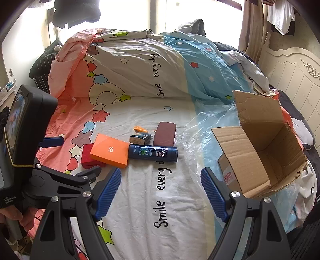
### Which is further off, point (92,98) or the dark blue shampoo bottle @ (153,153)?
point (92,98)

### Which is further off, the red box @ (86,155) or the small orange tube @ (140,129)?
the small orange tube

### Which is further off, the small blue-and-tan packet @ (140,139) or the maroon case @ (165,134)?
the maroon case

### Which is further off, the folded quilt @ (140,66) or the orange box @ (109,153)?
the folded quilt

